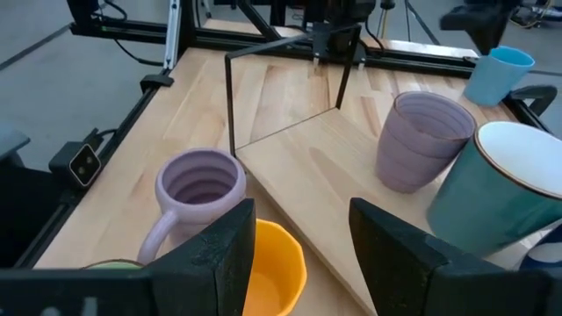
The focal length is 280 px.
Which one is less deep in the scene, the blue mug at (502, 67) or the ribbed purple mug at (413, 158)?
From the camera's viewpoint, the closer of the blue mug at (502, 67) and the ribbed purple mug at (413, 158) is the ribbed purple mug.
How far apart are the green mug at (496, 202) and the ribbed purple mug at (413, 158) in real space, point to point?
The straight-line distance between the green mug at (496, 202) and the ribbed purple mug at (413, 158) is 8.4cm.
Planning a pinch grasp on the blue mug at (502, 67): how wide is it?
The blue mug at (502, 67) is approximately 9.3cm in width.
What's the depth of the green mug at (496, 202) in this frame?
The z-distance from the camera to the green mug at (496, 202) is 24.7cm.
